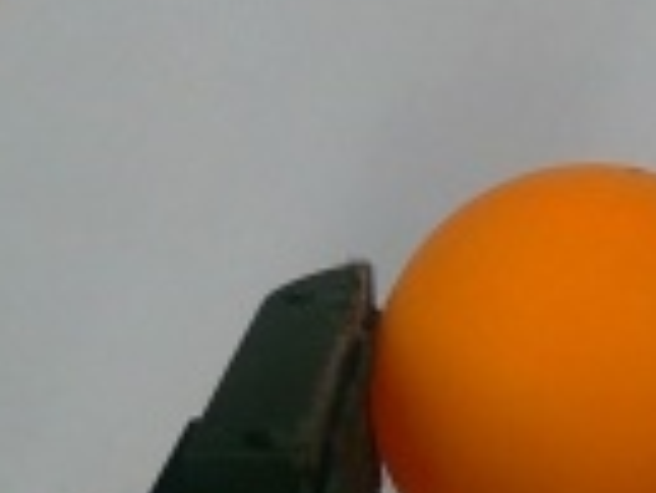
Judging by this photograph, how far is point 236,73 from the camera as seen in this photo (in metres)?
0.370

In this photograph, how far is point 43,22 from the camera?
0.411m

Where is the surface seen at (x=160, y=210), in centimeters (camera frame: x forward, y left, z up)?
(35.9, 5.1, 1.1)

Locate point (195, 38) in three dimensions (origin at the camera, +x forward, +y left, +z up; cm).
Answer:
(38.3, 4.2, 7.0)

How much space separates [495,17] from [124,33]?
0.131 metres

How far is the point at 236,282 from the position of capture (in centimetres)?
33.7

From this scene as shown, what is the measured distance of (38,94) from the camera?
398mm

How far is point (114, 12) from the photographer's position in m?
0.401

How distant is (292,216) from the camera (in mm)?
340

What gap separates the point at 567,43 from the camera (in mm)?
329

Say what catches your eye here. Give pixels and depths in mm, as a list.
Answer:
- ball [592, 383]: 72 mm

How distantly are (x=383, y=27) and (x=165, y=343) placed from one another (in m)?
0.120

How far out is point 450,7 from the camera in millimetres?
350
